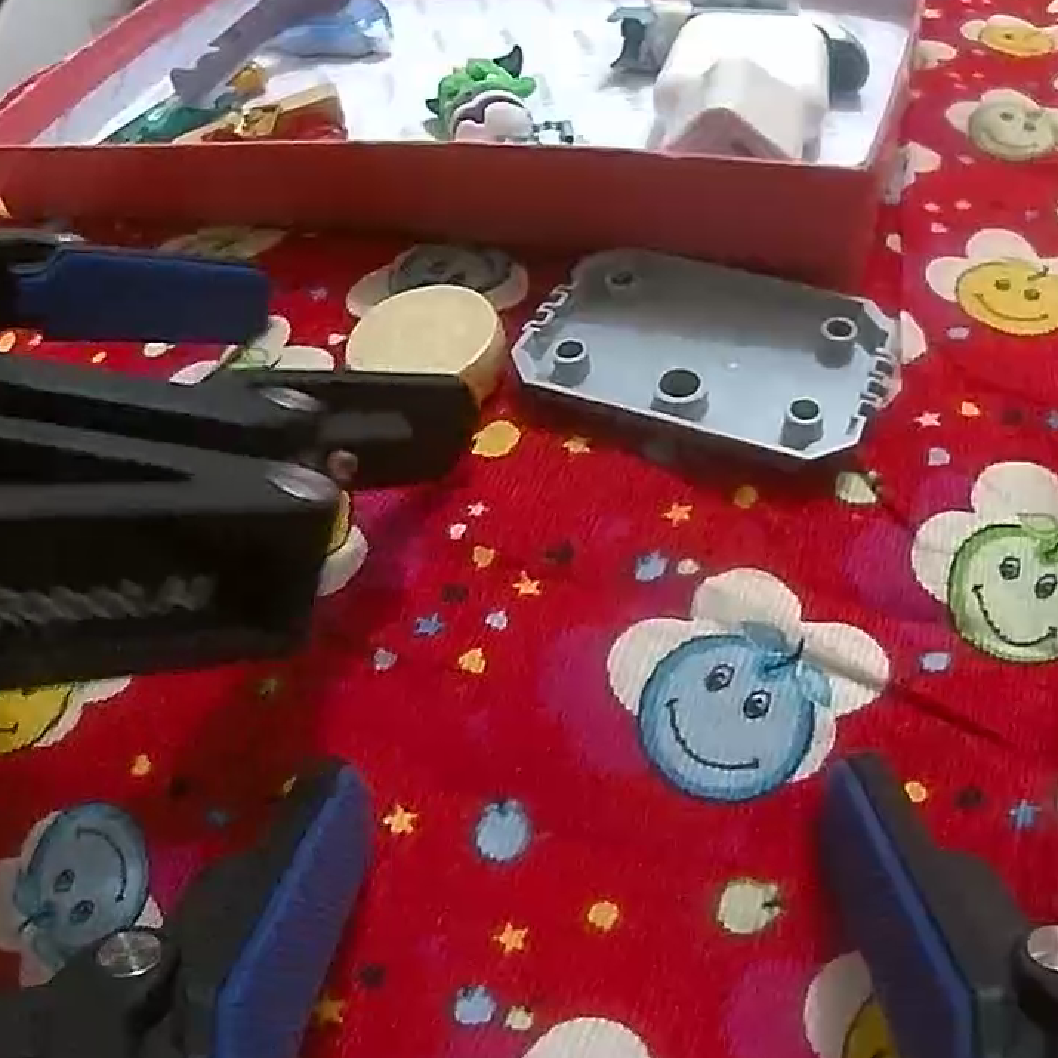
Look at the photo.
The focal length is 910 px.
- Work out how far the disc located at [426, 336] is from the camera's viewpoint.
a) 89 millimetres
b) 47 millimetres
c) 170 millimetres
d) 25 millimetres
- c)
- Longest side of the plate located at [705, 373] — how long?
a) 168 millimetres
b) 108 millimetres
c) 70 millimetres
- c)
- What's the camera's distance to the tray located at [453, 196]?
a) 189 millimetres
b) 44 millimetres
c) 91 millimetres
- a)
